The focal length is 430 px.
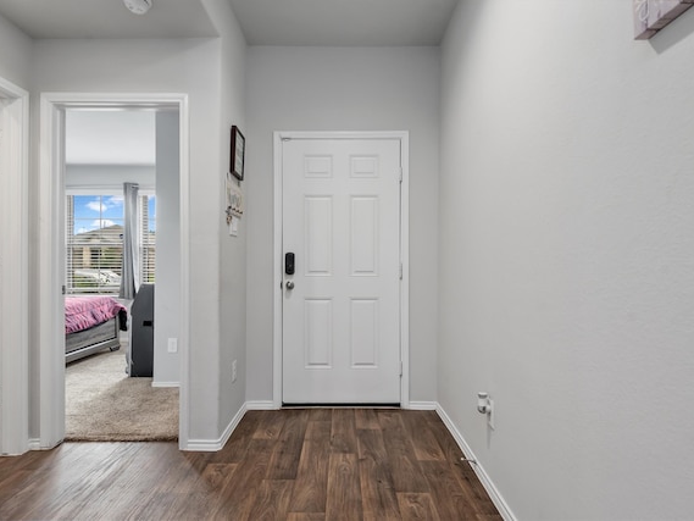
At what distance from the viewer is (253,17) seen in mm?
2784

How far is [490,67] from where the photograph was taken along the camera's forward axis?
6.73ft

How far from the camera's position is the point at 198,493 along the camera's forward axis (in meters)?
1.97

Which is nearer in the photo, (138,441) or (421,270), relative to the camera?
(138,441)

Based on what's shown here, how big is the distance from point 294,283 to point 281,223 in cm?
45

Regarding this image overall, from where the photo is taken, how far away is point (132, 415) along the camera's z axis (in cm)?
295

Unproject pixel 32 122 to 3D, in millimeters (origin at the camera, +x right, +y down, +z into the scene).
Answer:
(-1804, -790, 2453)

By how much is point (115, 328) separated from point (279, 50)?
4.16 metres

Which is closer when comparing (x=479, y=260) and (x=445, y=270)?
(x=479, y=260)

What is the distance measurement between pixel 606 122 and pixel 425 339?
226cm

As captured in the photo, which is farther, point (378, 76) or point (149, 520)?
point (378, 76)

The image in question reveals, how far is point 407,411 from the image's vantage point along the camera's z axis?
10.1 feet

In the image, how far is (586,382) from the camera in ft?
3.99

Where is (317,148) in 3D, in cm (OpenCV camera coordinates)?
(-22, -83, 317)

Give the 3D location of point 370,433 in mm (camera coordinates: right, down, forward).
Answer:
(143, 1074, 2673)

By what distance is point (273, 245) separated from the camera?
3.15 m

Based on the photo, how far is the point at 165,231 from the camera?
141 inches

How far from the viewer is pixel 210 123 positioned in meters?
2.46

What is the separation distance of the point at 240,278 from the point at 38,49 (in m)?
1.78

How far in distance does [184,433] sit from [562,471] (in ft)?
6.40

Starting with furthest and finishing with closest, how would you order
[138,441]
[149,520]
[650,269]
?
[138,441], [149,520], [650,269]

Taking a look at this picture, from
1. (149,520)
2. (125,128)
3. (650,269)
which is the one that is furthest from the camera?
(125,128)

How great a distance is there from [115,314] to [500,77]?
17.5 ft
